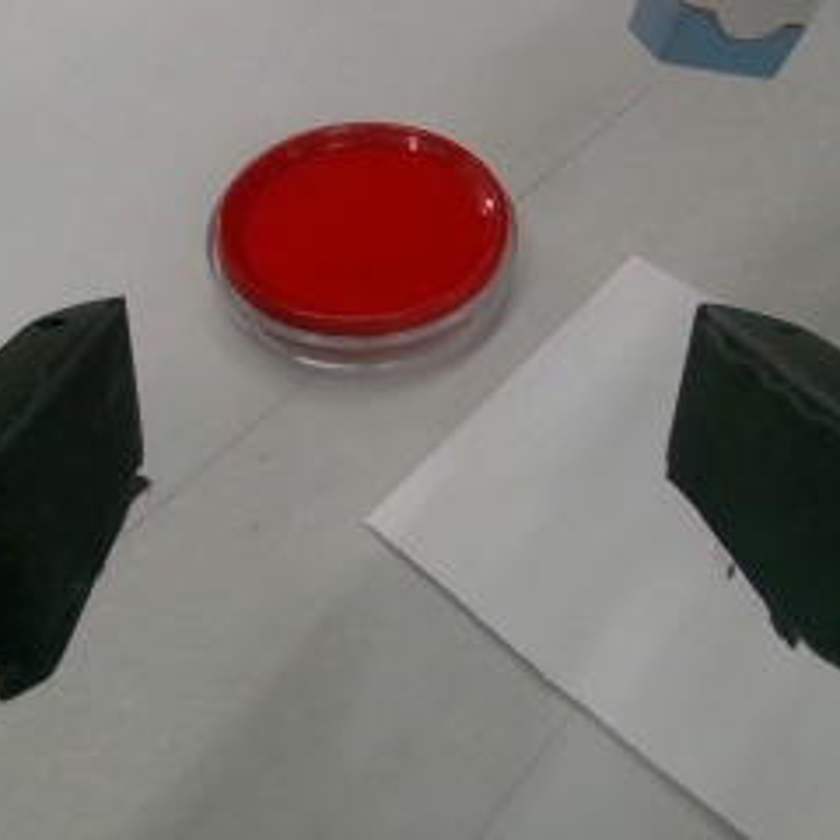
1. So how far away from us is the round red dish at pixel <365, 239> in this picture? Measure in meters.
About 0.195 meters.
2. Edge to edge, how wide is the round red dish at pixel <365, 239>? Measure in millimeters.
About 75 millimeters.
